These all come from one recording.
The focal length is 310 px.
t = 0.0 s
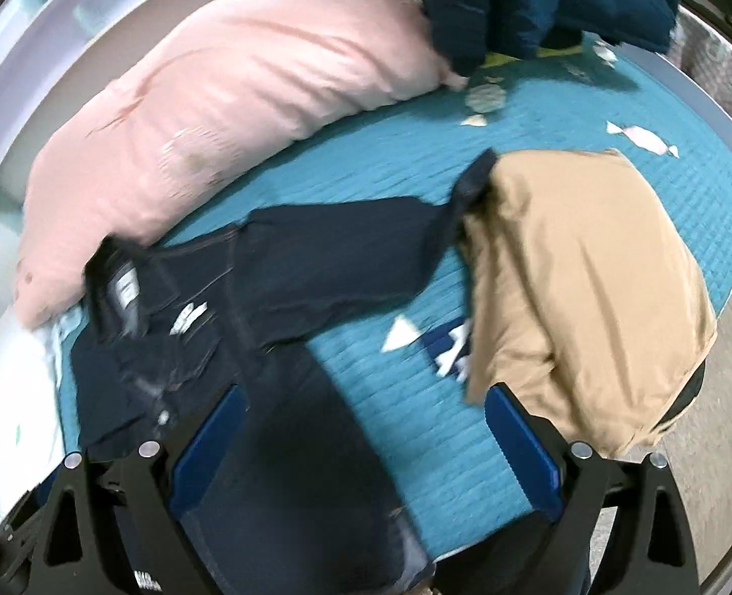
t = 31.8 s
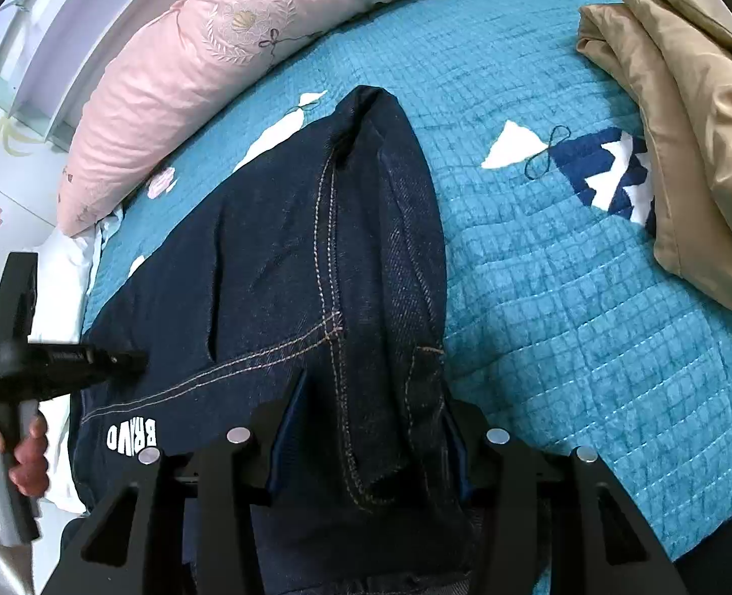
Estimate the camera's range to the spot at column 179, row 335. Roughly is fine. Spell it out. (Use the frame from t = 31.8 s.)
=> One hundred eighty-six millimetres
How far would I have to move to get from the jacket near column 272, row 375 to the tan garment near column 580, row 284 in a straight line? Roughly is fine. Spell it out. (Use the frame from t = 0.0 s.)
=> Two hundred ninety-one millimetres
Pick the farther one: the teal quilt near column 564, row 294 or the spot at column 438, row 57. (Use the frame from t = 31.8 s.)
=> The spot at column 438, row 57
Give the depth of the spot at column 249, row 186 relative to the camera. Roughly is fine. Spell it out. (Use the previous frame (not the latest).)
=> Four hundred thirty-five millimetres
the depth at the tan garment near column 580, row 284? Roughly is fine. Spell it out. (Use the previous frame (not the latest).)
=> One hundred ninety-four millimetres
